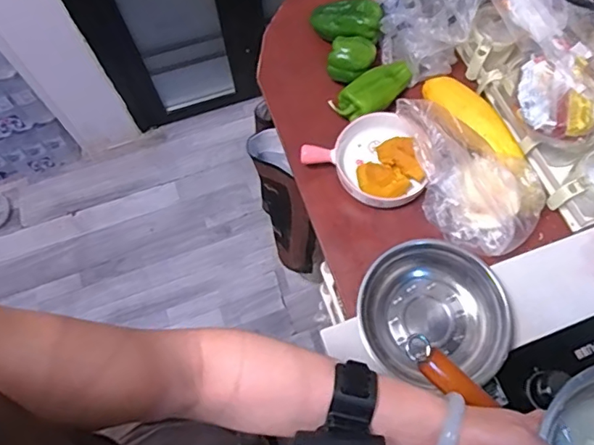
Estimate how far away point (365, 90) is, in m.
0.819
